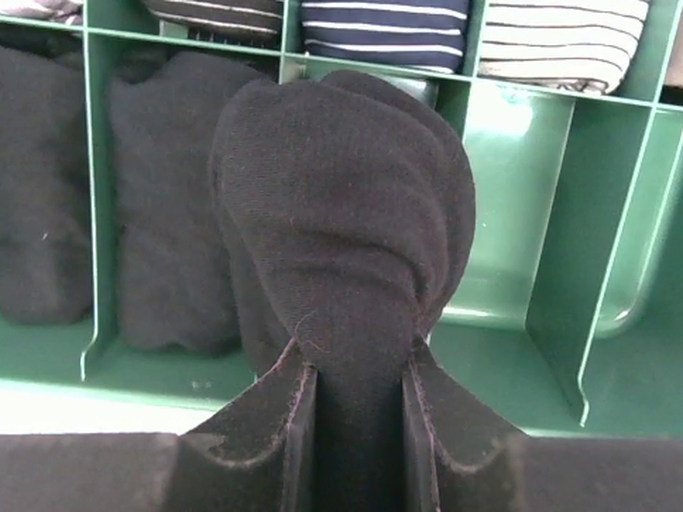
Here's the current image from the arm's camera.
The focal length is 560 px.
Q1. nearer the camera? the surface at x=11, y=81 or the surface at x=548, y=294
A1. The surface at x=11, y=81.

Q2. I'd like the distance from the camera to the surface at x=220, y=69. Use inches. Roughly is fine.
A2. About 7 in.

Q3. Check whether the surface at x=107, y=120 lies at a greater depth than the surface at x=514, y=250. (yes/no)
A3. No.

